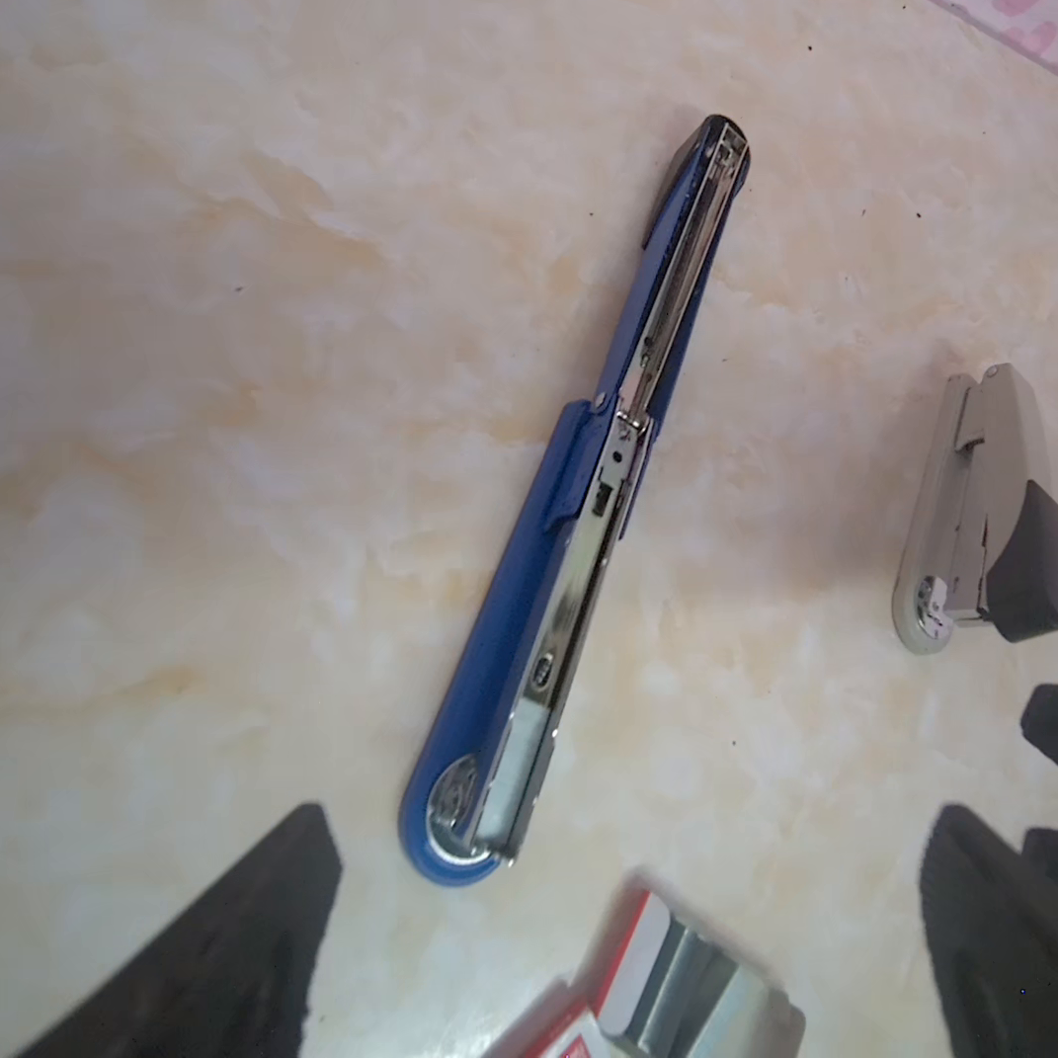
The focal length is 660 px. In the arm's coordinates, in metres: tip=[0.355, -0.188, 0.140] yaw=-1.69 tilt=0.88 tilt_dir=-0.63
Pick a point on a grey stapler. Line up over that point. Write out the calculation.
Grey stapler: at (984, 530)
Spot straight below the gripper: (402, 749)
Offset right in the image ≈ 0.256 m
Offset up in the image ≈ 0.078 m
Image right, in the arm's axes = (cos(yaw), sin(yaw)) = (cos(-1.69), sin(-1.69)) = (-0.119, -0.993)
Image up, in the arm's axes = (-sin(yaw), cos(yaw)) = (0.993, -0.119)
Move = offset right × image right + offset up × image up = 0.256 × (-0.119, -0.993) + 0.078 × (0.993, -0.119) = (0.047, -0.263) m
Target = tip + move = (0.355, -0.188) + (0.047, -0.263) = (0.402, -0.451) m
Distance to move = √(0.047² + (-0.263)²) = 0.267 m
Lined up before the move (within 0.02 m)? 0.267 ≥ 0.02, so no
